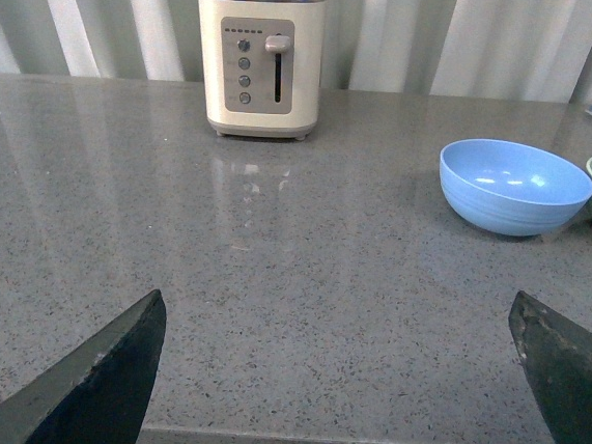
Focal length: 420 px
Question: what is distance of the surface at (403, 219) to the camera
Use inches.
Answer: around 16.0 in

Question: what is distance of the surface at (310, 433) to the camera
Use inches.
Answer: around 8.7 in

Question: what is distance of the surface at (509, 68) to the camera
Use inches.
Answer: around 29.8 in

